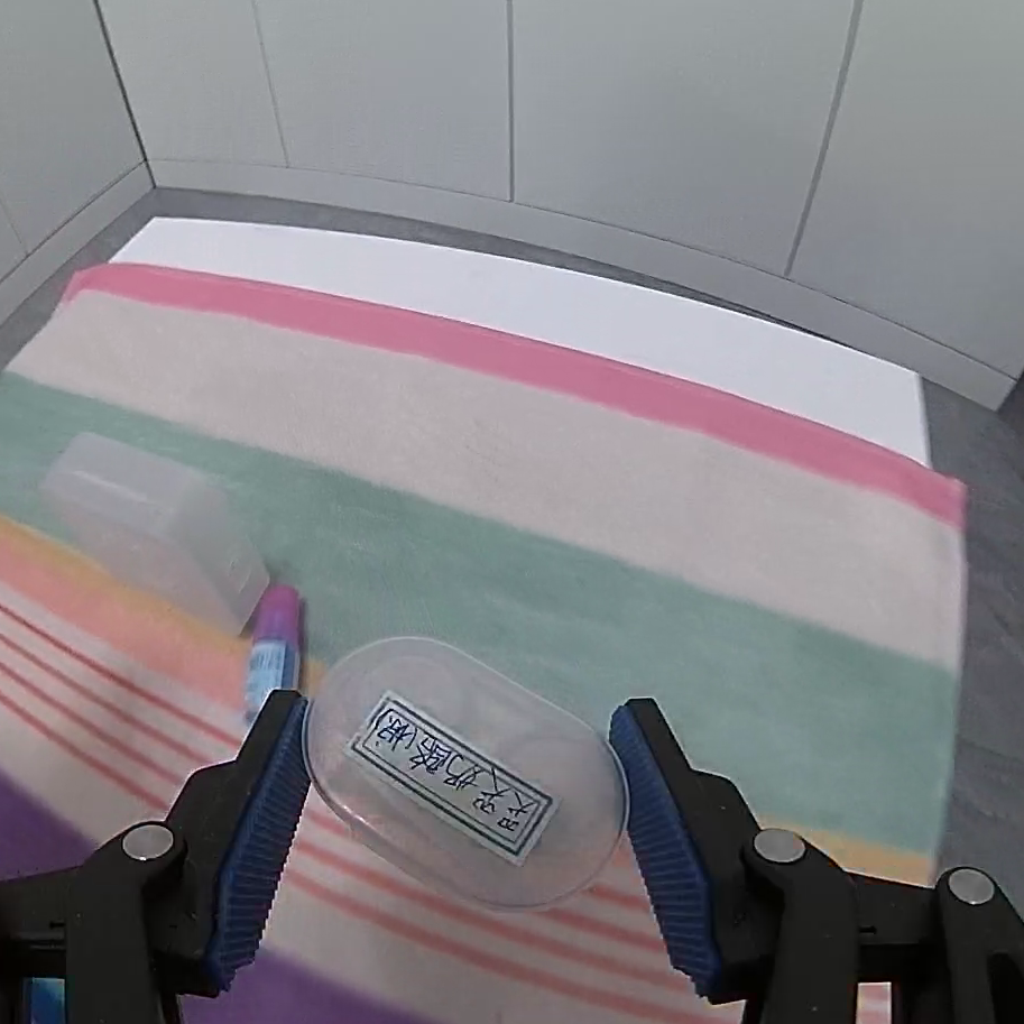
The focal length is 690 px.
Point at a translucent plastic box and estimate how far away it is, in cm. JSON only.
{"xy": [156, 522], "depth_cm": 21.1}
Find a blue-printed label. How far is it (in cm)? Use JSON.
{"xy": [486, 800], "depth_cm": 10.9}
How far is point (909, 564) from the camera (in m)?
0.274
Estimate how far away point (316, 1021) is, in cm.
19.3
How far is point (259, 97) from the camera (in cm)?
106.7
